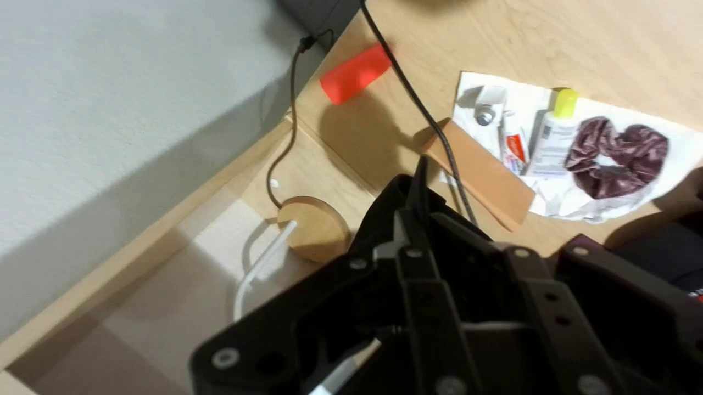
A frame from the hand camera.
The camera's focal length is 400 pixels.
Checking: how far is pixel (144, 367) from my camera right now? It's about 23.5 inches away.
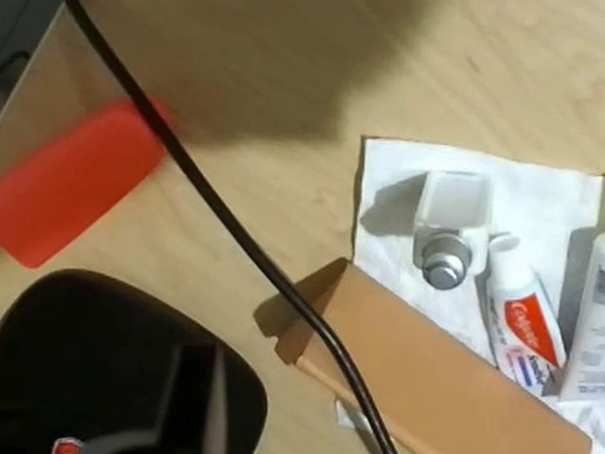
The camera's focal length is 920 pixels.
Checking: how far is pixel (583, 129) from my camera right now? It's about 16.0 inches away.
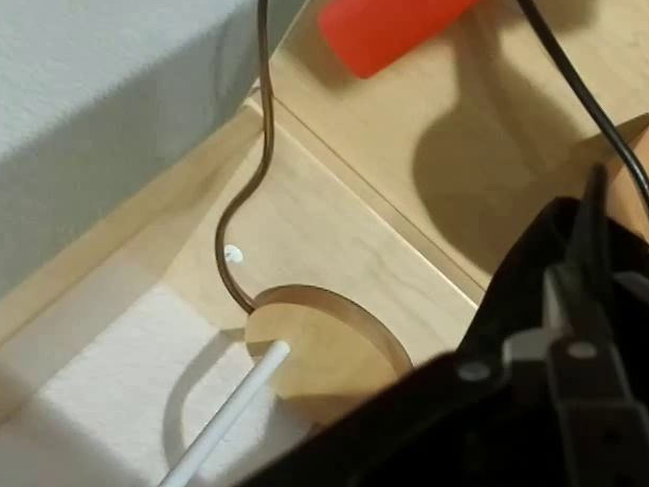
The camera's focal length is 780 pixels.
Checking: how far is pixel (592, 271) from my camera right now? It's about 6.2 inches away.
